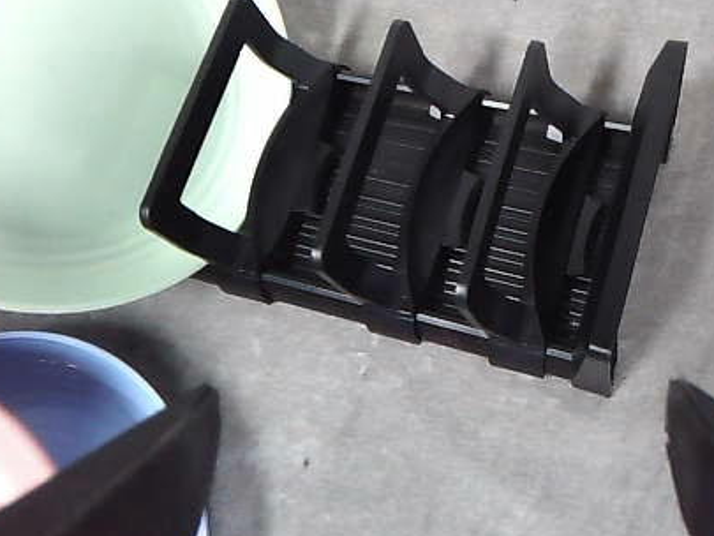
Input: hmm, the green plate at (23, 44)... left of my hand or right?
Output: left
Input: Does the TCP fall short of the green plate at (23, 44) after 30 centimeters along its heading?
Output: No
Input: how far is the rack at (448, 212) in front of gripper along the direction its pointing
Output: Estimated 21.8 centimeters.
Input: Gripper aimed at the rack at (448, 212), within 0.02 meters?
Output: No
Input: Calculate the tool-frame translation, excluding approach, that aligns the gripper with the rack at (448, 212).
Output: It's 0.2 centimeters right and 5.0 centimeters down in the gripper's frame.
